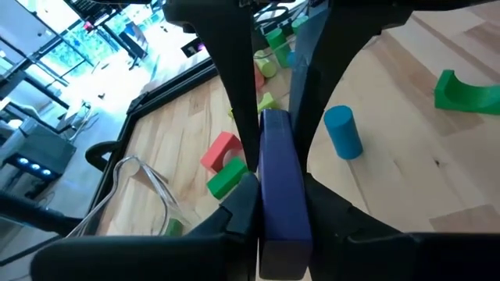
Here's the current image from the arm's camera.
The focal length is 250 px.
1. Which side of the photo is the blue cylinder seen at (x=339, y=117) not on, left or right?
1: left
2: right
1: left
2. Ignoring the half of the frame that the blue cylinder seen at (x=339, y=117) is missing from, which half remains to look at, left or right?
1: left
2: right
2: right
